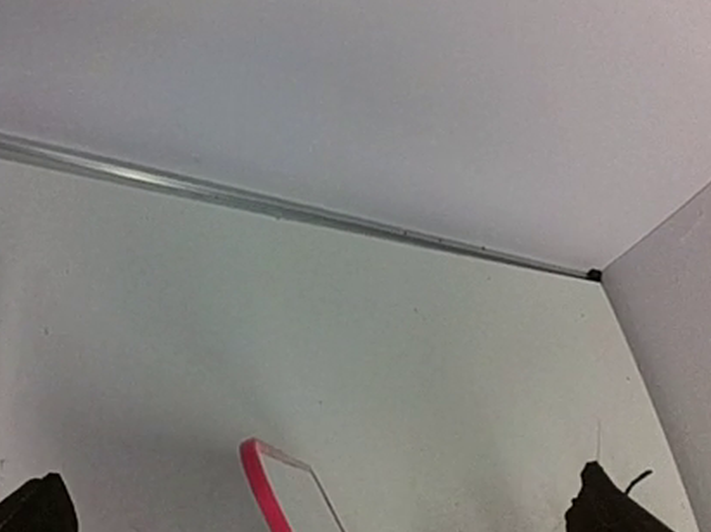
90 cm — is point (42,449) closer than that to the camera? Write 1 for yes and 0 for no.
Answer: 1
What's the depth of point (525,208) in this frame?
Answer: Its depth is about 81.0 cm.
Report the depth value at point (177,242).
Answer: Close to 54.8 cm.
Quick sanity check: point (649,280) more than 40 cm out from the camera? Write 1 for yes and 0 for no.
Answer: 1
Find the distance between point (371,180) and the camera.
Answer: Maybe 69.5 cm.
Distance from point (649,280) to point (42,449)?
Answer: Close to 94.1 cm.
